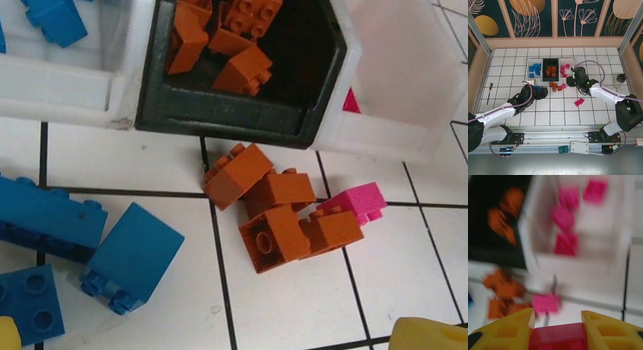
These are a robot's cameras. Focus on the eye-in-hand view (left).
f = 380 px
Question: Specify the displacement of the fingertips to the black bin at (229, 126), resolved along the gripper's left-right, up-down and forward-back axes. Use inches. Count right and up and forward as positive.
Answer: [+0.7, +0.4, +6.0]

